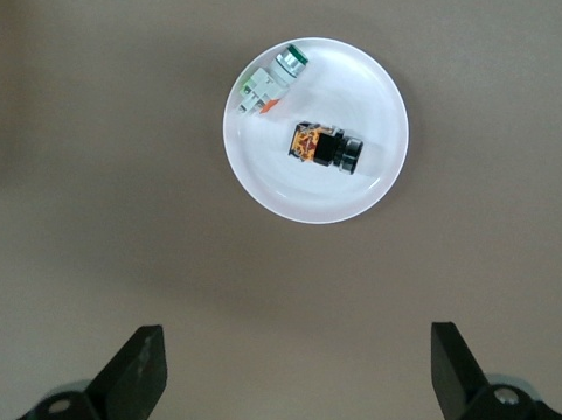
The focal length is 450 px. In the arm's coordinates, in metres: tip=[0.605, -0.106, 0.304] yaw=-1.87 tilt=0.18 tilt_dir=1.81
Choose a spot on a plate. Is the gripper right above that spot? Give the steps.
Plate: at (344, 90)
Going straight down, the gripper lands at: (360, 165)
Gap right in the picture: about -0.017 m
Gap up in the picture: about 0.074 m
Picture right, in the arm's axes = (cos(yaw), sin(yaw)) = (cos(-1.87), sin(-1.87)) = (-0.295, -0.956)
Picture up, in the arm's axes = (-sin(yaw), cos(yaw)) = (0.956, -0.295)
Move = gap right * picture right + gap up * picture up = -0.017 * (-0.295, -0.956) + 0.074 * (0.956, -0.295) = (0.076, -0.006) m
New position = tip + move = (0.605, -0.106) + (0.076, -0.006) = (0.681, -0.112) m
Distance to move = sqrt(0.076^2 + (-0.006)^2) = 0.076 m
Lined up (within 0.02 m)? 0.076 >= 0.02, so no
